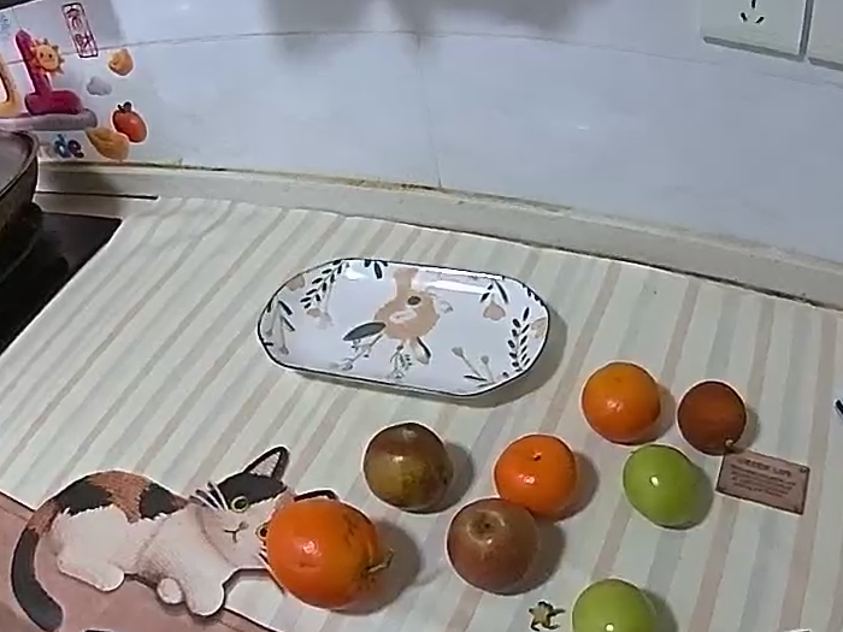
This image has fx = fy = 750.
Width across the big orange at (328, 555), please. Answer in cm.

8.2 cm or so.

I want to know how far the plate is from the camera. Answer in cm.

69.0 cm.

